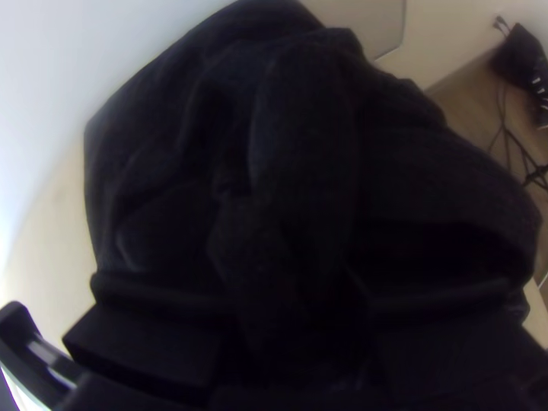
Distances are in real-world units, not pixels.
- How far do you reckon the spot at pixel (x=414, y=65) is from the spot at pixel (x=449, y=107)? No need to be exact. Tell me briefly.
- About 0.37 metres, straight-line.
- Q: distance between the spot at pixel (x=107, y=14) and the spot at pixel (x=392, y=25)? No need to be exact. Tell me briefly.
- Straight line: 0.53 metres.
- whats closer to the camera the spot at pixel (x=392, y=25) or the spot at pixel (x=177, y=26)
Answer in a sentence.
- That's the spot at pixel (x=177, y=26).
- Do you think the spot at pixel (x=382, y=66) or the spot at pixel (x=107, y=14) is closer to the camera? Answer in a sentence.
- That would be the spot at pixel (x=107, y=14).
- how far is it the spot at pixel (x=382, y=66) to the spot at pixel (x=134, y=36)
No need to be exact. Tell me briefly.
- Just about 0.55 metres.
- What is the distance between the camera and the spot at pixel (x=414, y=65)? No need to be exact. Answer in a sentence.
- Its depth is about 0.57 metres.
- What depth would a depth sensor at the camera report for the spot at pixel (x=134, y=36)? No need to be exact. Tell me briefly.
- Roughly 0.25 metres from the viewpoint.
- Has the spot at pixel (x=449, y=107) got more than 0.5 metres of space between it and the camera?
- yes
